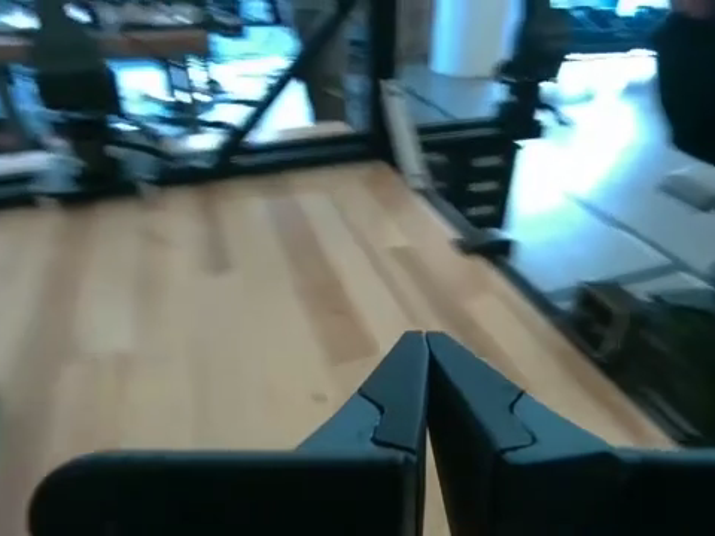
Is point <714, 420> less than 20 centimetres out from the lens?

No

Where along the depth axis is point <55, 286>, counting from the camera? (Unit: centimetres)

45.7 centimetres

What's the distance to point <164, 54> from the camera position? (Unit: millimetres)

1694 millimetres

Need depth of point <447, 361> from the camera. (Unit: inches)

3.4 inches

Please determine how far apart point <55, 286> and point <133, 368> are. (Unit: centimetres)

15.4 centimetres

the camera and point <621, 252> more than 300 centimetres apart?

No

